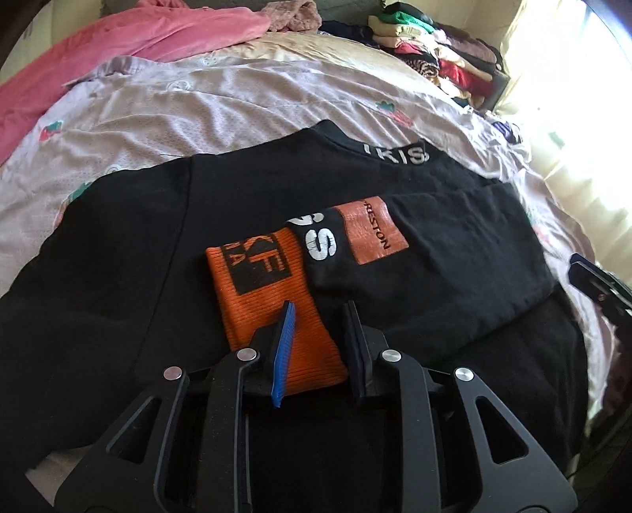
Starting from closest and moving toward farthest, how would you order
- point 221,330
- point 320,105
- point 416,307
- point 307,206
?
point 221,330, point 416,307, point 307,206, point 320,105

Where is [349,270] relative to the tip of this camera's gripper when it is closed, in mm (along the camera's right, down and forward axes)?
(19, -24, 4)

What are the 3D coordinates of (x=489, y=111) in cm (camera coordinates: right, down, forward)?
(115.2, -93.5, 110.3)

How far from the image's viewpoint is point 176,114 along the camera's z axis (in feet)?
0.628

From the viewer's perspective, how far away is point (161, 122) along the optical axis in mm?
175

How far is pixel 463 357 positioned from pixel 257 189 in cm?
16.9

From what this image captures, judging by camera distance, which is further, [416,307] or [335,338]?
[416,307]

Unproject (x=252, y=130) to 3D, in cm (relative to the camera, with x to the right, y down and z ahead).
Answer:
(-6.0, -11.5, 20.4)

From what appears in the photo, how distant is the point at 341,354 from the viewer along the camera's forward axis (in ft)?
0.344

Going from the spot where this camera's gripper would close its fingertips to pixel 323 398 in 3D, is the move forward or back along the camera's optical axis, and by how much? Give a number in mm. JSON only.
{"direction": "back", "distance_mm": 36}

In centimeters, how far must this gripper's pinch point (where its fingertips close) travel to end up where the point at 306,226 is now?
5.0

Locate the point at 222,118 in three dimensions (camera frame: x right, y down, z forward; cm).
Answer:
(-9.1, -13.1, 20.1)

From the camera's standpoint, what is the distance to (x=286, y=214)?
14.6 cm

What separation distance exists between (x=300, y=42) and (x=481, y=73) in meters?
1.338

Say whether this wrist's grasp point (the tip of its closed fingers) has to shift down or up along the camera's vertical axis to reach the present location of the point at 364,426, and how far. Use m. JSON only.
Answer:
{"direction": "down", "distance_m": 0.046}

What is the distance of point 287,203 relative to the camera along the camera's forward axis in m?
0.150

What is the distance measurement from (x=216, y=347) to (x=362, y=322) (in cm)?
7.1

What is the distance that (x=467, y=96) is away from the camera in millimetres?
1191

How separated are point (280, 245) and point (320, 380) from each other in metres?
0.072

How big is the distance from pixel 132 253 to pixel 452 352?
0.607 ft

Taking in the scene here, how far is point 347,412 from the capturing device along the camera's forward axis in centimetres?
9.2

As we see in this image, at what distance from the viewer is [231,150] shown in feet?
0.606

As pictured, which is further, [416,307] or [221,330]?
[416,307]

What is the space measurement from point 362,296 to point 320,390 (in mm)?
53

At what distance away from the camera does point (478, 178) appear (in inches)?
10.09

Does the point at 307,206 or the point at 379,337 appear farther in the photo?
the point at 307,206

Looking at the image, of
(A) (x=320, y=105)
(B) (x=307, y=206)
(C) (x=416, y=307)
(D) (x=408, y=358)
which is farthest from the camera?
(A) (x=320, y=105)
